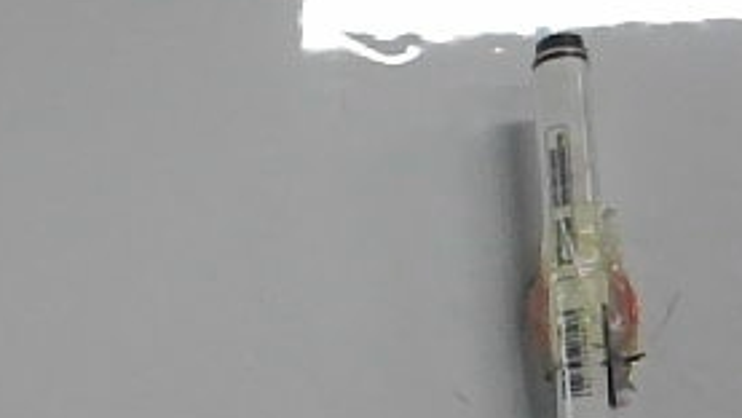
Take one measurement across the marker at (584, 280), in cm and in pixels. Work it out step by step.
Physical size ≈ 2.4 cm
Edge pixels: (536, 290), (623, 273)
Apparent size = √((623 − 536)² + (290 − 273)²) = 89 px
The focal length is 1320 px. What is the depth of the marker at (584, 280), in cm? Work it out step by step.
Depth = focal length × physical size / apparent size = 1320 × 2.4 / 89 = 35.6 cm
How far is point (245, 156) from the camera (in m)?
0.38
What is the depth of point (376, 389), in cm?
36.1
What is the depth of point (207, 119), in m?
0.39
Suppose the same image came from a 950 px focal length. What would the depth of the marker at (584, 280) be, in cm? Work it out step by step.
Depth = focal length × physical size / apparent size = 950 × 2.4 / 89 = 25.6 cm
